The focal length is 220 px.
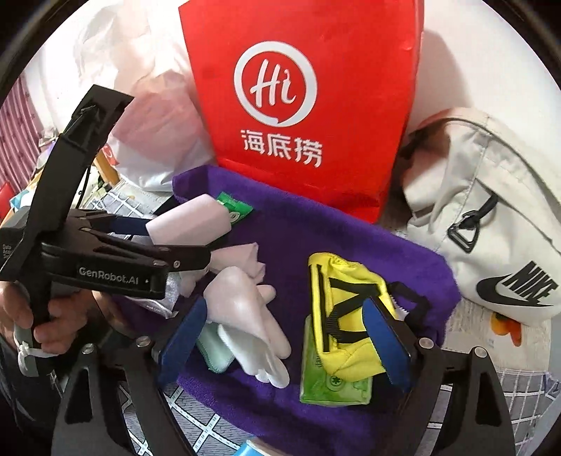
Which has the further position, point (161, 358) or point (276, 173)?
point (276, 173)

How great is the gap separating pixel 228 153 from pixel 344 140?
15.7cm

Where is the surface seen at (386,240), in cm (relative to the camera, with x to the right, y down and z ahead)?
(10.1, 0.2, 19.8)

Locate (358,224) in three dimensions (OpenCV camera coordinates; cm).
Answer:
(7.5, -1.4, 21.0)

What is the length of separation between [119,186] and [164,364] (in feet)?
1.438

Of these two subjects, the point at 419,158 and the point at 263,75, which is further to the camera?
the point at 419,158

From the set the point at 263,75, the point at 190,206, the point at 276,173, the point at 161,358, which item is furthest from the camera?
the point at 276,173

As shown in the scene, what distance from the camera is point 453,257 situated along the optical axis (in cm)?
16.5

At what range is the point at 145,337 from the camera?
69mm

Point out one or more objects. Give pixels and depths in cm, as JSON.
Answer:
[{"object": "mint cloth", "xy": [214, 351], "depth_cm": 15.2}, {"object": "white glove", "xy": [252, 316], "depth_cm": 12.4}, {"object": "green tissue packet", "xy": [332, 382], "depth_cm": 12.6}, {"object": "yellow pouch", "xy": [346, 316], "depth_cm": 15.1}]

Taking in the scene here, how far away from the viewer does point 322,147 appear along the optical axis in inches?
7.13

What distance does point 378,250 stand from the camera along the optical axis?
0.205 m

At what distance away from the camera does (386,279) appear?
0.198 metres

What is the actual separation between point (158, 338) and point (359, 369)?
0.121m

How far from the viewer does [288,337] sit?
175 millimetres

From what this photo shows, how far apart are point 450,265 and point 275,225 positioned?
199 mm

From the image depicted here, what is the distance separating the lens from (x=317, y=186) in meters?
0.218

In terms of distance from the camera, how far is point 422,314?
0.141 metres
